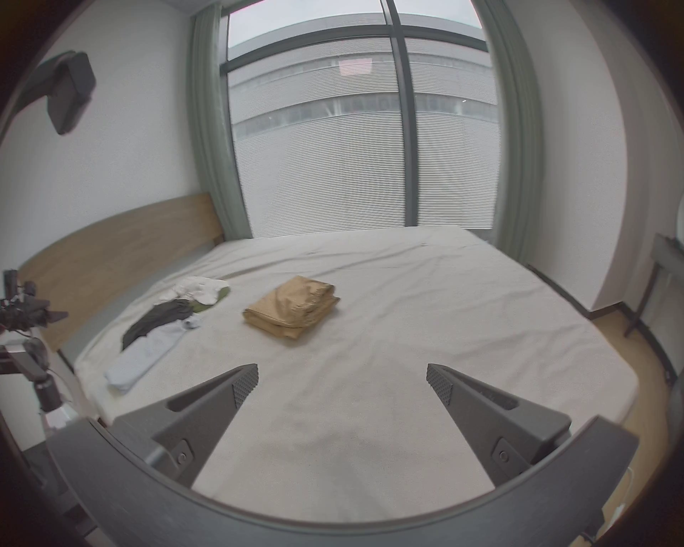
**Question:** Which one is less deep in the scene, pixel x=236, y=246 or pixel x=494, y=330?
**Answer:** pixel x=494, y=330

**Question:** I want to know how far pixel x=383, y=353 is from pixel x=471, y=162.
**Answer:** 1493 mm

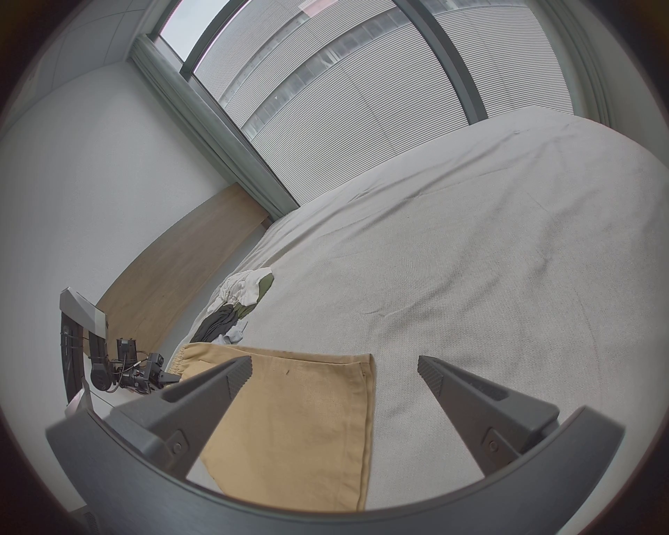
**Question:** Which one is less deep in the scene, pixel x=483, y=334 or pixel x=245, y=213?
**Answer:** pixel x=483, y=334

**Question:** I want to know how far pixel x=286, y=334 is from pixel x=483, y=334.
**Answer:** 314 mm

